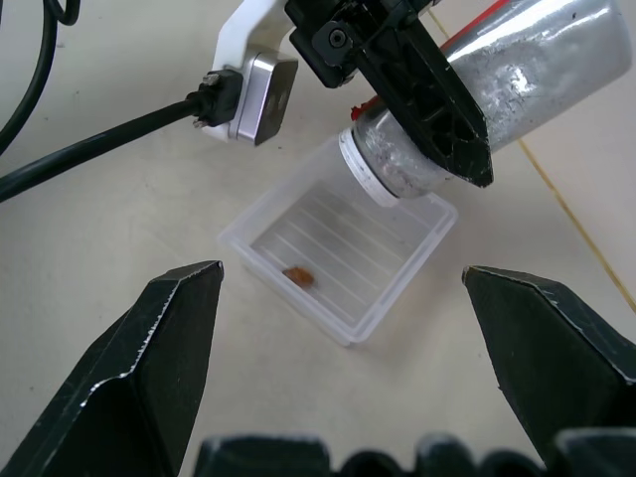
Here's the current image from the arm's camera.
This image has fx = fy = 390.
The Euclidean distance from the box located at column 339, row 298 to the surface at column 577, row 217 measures 20.0 cm.
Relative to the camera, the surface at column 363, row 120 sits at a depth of 17.5 cm.
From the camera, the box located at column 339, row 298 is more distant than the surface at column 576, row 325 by 17.9 cm.
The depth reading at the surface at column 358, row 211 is 27.9 cm.
